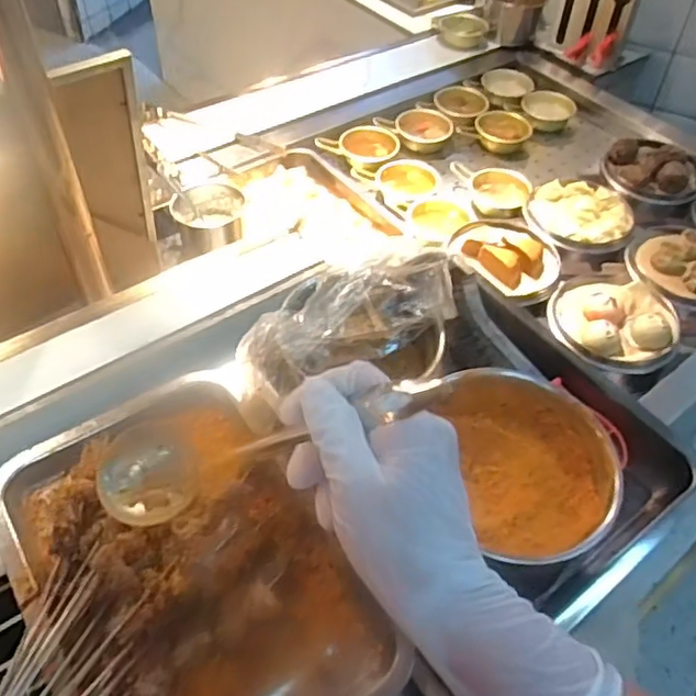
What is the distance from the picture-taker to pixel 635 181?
45.94 inches

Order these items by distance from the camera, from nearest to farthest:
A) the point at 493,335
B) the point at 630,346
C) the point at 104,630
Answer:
the point at 104,630
the point at 493,335
the point at 630,346

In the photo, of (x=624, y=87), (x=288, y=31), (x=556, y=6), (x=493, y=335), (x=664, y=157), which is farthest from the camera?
(x=288, y=31)

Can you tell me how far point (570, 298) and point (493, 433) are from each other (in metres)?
0.539

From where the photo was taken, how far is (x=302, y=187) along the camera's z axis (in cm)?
122.5

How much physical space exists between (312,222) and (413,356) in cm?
62.8

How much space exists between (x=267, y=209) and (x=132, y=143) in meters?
0.498

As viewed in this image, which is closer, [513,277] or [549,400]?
[549,400]

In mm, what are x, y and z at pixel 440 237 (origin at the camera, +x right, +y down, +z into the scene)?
(153, -182, 1107)

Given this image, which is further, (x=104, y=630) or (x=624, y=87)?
(x=624, y=87)

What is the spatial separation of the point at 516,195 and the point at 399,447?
976 millimetres

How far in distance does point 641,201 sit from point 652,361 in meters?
0.400

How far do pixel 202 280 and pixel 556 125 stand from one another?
0.888 m

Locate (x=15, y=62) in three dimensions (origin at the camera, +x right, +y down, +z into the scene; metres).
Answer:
(-0.277, -0.239, 0.562)

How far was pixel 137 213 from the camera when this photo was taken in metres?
0.801

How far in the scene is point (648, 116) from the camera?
1561 mm

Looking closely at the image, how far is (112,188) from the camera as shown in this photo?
74.3 centimetres

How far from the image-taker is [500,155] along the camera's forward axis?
1.336 meters

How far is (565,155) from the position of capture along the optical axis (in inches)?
50.56

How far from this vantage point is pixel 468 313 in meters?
0.653

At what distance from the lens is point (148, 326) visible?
681mm

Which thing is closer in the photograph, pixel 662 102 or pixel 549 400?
pixel 549 400

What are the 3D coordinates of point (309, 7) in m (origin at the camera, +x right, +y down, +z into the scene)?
(-0.105, -0.916, 1.769)
